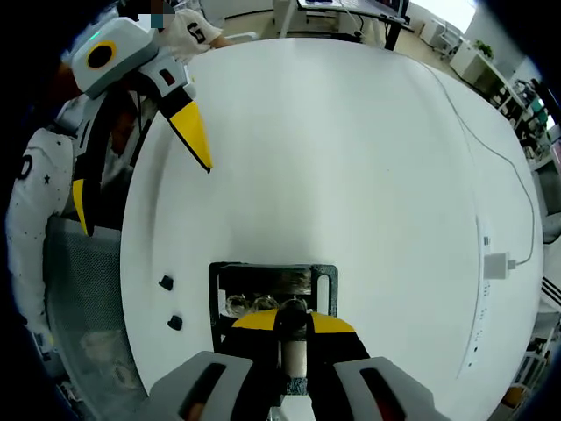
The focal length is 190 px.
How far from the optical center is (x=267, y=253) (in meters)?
0.193

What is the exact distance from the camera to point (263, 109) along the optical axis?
23.0cm

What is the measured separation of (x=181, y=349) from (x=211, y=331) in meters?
0.069

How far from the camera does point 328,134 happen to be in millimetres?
216

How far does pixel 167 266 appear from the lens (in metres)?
0.194

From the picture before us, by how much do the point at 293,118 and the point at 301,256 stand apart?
0.178 m

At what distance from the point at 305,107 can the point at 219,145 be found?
0.131 metres

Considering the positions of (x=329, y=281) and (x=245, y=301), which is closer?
(x=245, y=301)

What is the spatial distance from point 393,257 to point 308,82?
28.7 cm

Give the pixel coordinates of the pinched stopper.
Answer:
(294, 318)

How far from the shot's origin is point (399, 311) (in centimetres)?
17.2

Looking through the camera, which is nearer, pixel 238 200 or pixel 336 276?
pixel 336 276

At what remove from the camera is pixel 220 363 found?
4.8cm

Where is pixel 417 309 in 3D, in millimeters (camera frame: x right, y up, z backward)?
(157, -107, -170)

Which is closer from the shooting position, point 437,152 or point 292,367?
point 292,367

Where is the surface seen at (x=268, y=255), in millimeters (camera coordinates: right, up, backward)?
(-22, -35, -192)

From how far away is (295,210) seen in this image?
0.655 feet

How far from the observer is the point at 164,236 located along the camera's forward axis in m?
0.202
